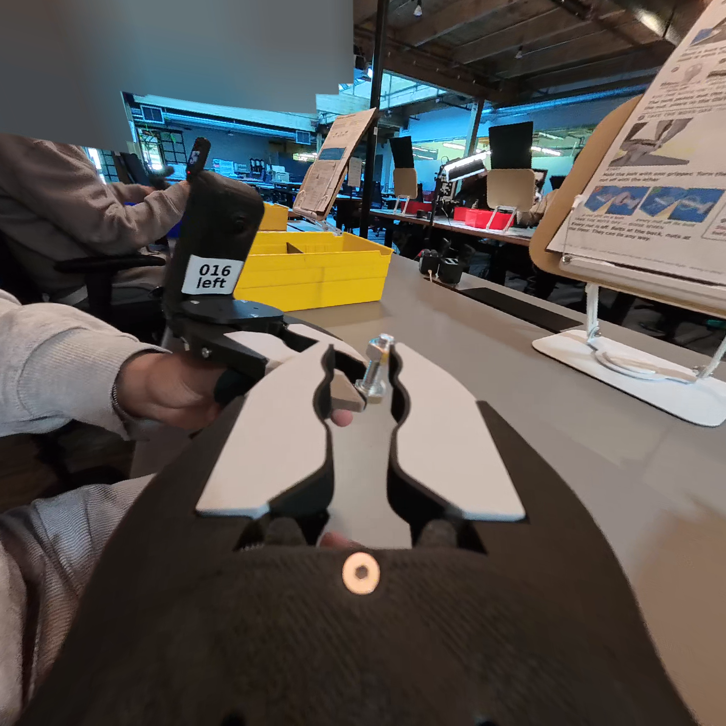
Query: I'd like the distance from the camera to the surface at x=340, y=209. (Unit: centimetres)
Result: About 428.7 cm.
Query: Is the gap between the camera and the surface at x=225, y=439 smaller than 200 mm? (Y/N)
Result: Y.
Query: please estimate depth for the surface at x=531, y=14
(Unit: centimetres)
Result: About 457.4 cm.
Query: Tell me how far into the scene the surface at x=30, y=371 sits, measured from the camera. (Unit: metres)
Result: About 0.229 m.
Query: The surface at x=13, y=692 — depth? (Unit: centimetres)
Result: About 15.8 cm.
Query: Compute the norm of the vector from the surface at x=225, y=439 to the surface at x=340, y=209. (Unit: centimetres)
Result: About 474.7 cm.
